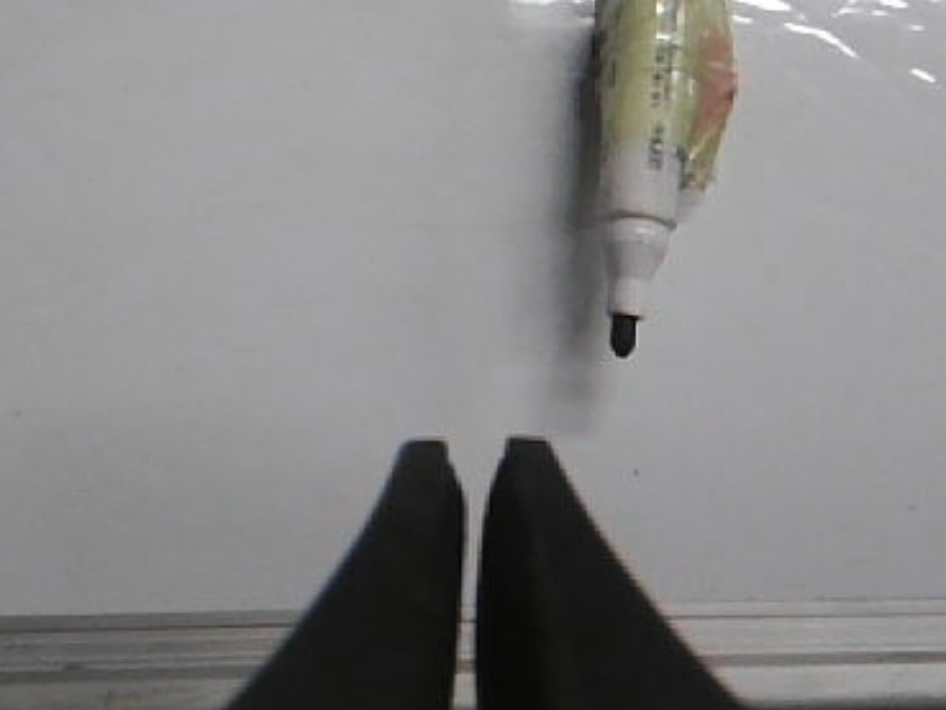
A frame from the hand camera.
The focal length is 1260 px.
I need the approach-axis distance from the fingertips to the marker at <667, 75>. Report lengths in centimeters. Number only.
14.0

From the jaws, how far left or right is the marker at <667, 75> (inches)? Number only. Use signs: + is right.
+1.5

